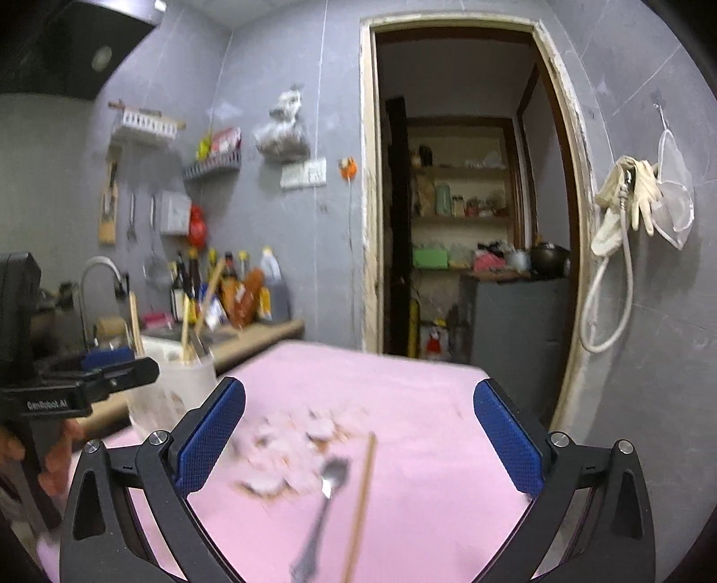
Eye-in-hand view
Input: Compute the depth of pixel column 439, row 232 in camera coordinates. I need it in inches. Reply in plain English.
Output: Its depth is about 79.1 inches.
Input: Is pixel column 569, row 373 nearer the camera than pixel column 237, row 502, or is it the reverse? Reply in plain English.
Output: That's pixel column 237, row 502.
Input: whats closer to the camera pixel column 232, row 388 or pixel column 370, row 146
Reply in plain English.
Output: It looks like pixel column 232, row 388 is nearer.
Input: Tell me how far into the scene pixel column 194, row 428 sits, measured from the camera. I need it in inches. Reply in plain English.
Output: 2.7 inches.
